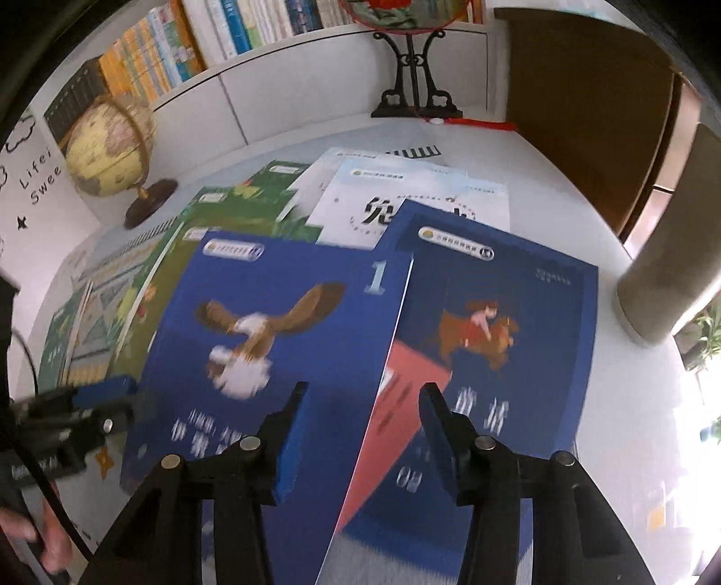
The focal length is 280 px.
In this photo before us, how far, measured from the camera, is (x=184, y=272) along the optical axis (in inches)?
7.13

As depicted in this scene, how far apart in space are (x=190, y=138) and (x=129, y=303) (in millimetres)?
391

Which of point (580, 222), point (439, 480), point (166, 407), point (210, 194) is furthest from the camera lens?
point (210, 194)

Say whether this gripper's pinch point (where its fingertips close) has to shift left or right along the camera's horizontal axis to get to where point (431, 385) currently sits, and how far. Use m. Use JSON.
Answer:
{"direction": "right", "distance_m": 0.028}

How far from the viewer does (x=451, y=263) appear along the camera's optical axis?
17.8cm

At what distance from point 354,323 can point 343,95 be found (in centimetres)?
46.3

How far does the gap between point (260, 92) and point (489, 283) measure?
50.1 cm

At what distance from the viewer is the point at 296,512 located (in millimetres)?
115

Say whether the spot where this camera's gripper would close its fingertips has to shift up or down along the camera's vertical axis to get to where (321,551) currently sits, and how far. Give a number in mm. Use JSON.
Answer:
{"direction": "down", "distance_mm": 84}

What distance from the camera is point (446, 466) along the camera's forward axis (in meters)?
0.079

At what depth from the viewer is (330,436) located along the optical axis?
13.1 centimetres

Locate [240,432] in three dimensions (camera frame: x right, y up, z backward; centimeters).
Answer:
(-6.8, -6.3, -13.4)

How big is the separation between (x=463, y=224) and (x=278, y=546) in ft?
0.800

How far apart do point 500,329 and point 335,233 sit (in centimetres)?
13.9

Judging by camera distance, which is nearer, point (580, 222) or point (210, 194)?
point (580, 222)

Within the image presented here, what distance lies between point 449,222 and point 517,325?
94 millimetres

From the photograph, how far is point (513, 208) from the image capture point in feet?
0.727

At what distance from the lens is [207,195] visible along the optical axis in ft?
0.867

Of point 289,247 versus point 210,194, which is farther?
point 210,194

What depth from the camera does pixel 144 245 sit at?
1.022 ft

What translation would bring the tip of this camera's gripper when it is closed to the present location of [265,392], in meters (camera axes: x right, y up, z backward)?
(-0.055, -0.004, -0.013)

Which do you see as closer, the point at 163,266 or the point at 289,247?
the point at 289,247

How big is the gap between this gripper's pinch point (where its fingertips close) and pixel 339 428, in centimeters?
2.4

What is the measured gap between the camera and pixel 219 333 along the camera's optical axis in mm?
159

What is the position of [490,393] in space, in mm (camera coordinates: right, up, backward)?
(68, -41, -136)

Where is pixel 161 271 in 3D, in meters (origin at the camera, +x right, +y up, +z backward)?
(-0.192, 0.045, -0.209)

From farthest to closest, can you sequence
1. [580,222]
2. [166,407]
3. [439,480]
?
[580,222]
[166,407]
[439,480]
